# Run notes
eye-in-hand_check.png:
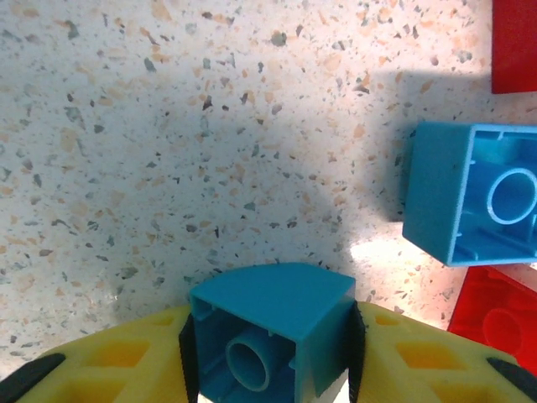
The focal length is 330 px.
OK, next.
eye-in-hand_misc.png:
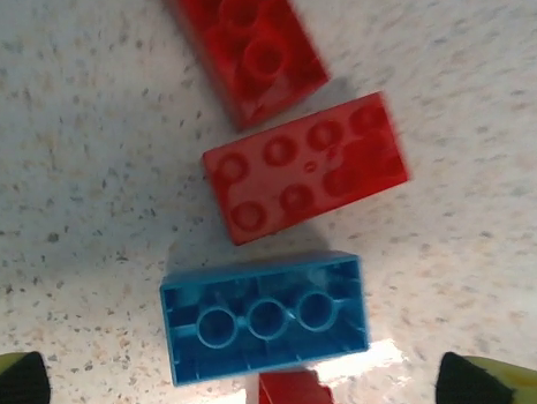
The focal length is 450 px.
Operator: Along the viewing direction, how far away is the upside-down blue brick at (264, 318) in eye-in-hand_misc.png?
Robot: 14.3 cm
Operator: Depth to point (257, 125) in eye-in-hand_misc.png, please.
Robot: 16.1 cm
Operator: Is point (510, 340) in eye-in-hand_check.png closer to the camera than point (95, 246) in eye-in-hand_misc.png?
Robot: Yes
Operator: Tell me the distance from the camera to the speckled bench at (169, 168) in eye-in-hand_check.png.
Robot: 8.1 cm
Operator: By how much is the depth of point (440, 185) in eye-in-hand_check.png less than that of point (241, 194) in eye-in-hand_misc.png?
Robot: 6.7 cm
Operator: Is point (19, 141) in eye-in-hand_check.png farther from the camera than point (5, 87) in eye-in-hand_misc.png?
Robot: No
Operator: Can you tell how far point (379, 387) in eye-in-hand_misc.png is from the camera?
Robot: 17.1 cm
